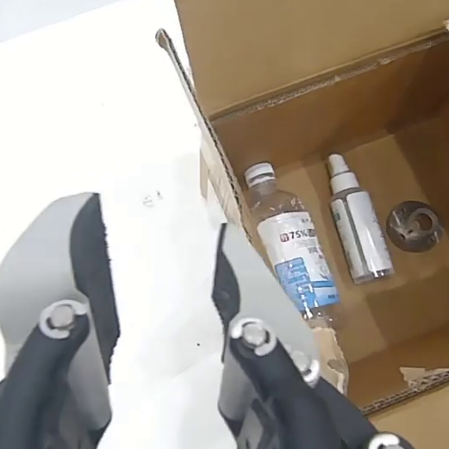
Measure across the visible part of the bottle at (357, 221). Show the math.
Actual span ≈ 13.8 cm
Endpoints: (337, 154), (374, 278)
Span in pixels = √((374 - 337)² + (278 - 154)²) = 129 px
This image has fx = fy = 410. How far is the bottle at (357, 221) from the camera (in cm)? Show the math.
Depth = focal length · actual span / span in pixels = 410 · 13.8 / 129 = 43.9 cm
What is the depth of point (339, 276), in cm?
43.3
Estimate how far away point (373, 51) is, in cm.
31.6
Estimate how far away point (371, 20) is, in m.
0.30
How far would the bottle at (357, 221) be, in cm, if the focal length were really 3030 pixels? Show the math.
Depth = focal length · actual span / span in pixels = 3030 · 13.8 / 129 = 324.1 cm
